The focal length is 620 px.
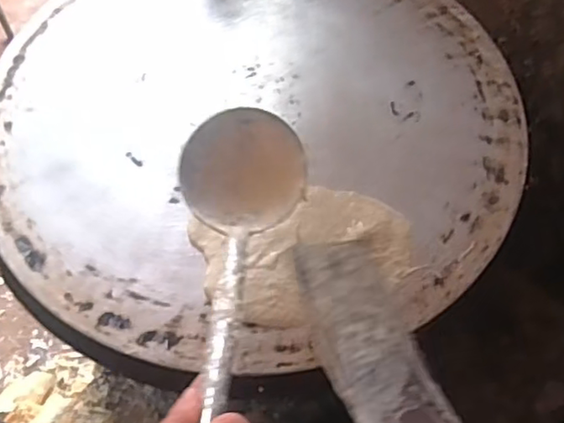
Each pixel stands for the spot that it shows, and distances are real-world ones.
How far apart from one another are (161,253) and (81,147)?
16.7 cm

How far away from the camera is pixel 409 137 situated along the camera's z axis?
705 millimetres

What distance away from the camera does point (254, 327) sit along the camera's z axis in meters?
0.594

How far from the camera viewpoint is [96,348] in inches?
23.11

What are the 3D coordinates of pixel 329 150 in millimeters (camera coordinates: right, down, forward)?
(52, -67, 688)

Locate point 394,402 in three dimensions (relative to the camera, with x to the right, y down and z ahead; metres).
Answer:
(0.096, 0.164, 0.530)

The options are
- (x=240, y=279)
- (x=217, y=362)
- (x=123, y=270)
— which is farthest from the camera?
(x=123, y=270)

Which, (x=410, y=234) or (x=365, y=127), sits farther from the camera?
(x=365, y=127)

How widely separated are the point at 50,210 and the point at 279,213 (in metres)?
0.270

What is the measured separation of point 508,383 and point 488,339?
9.4 centimetres

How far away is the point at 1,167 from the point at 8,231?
0.283 feet

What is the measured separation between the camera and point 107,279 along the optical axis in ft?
1.999

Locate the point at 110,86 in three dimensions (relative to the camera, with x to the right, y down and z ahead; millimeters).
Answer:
(-205, -150, 734)

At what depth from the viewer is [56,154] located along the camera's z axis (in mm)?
687

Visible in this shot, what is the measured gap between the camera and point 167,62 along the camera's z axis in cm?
75.4

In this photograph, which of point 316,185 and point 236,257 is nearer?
point 236,257

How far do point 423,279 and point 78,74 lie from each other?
0.469 meters

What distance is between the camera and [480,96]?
2.444 feet

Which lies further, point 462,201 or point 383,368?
point 462,201

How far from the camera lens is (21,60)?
2.474ft

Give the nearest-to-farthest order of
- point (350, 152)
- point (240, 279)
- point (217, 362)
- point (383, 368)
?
point (217, 362), point (240, 279), point (383, 368), point (350, 152)

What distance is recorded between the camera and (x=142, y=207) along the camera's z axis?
25.50 inches

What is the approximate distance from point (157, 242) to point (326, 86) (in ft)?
0.900
